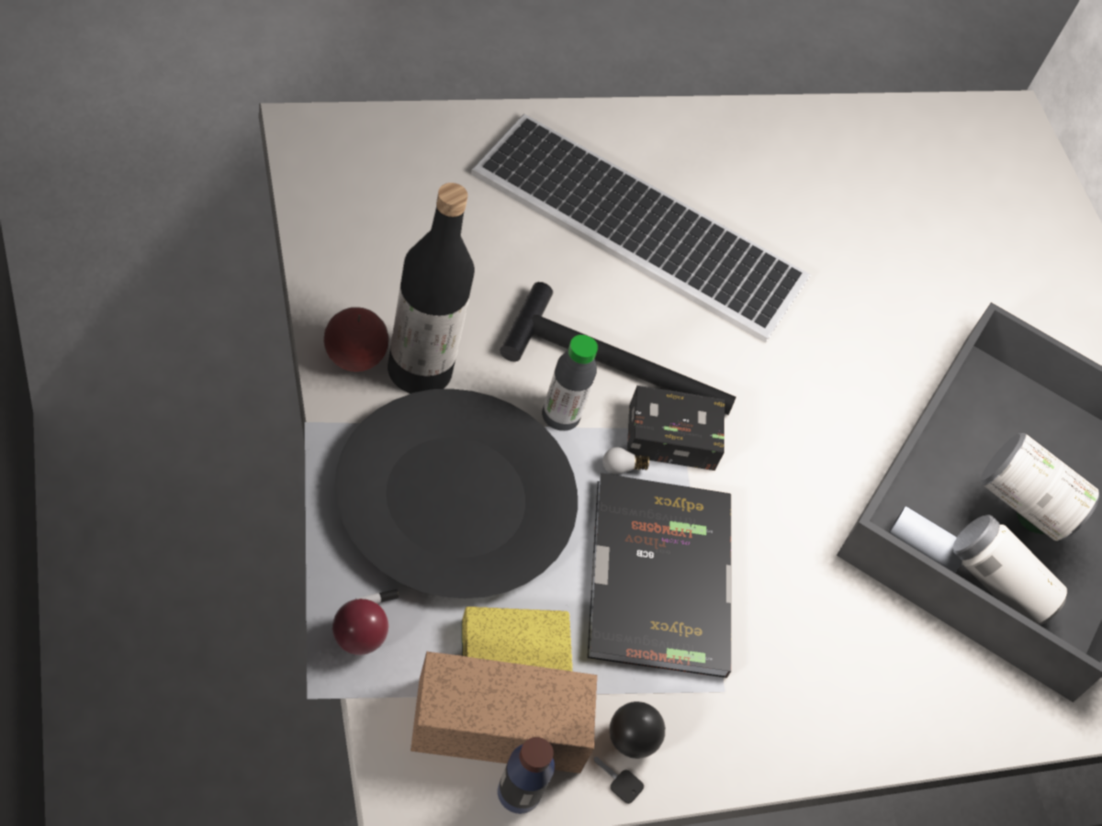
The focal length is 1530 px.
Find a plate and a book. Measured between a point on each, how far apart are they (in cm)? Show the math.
Plate: pixel (456, 493), depth ≈ 167.8 cm
Book: pixel (661, 576), depth ≈ 164.9 cm
Gap across the image ≈ 24.0 cm
Depth gap = 167.8 - 164.9 = 2.9 cm
Straight-line distance = √(gap across the image² + depth gap²) = √(24.0² + 2.9²) = 24.2 cm
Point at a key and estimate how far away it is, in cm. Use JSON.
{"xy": [623, 783], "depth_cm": 152.5}
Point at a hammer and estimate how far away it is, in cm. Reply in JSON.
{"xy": [606, 351], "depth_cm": 180.3}
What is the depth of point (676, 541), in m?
1.68
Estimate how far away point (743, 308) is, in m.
1.89
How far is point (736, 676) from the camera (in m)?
1.62
